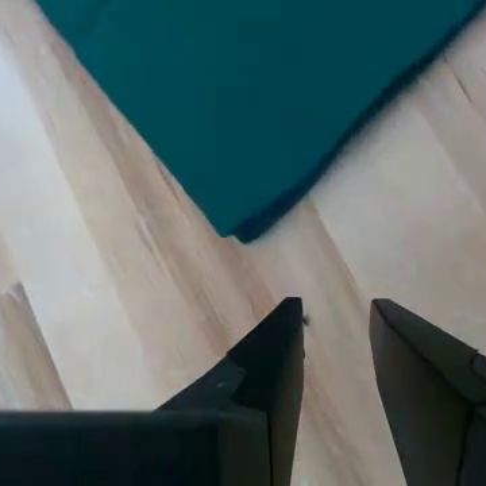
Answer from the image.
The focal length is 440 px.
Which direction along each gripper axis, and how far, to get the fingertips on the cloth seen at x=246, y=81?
3.0 cm left; 5.5 cm up; 7.0 cm forward
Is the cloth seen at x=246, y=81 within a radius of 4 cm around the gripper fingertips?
no
